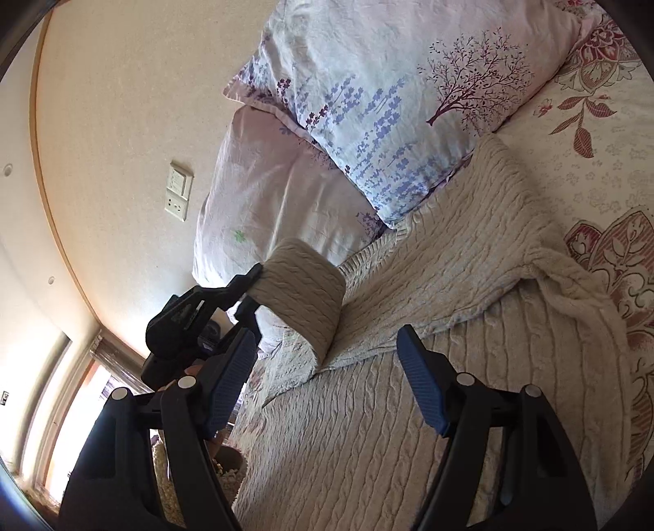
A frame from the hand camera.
> Please tell me the depth of the sweater seen at (x=429, y=261) as seen from the camera. Use centimeters. A rough figure will do.
21 centimetres
> For the spot at (x=221, y=222) and the spot at (x=525, y=208), which is farther from the camera?
the spot at (x=221, y=222)
> Find the depth of the spot at (x=299, y=52). Use centimeters. A rough figure will do.
25 centimetres
> Between the spot at (x=495, y=288) and the spot at (x=240, y=76), which is further from where the shot was taken?
the spot at (x=240, y=76)
> depth of the spot at (x=294, y=264)
Use centimeters. A rough figure will do.
27 centimetres
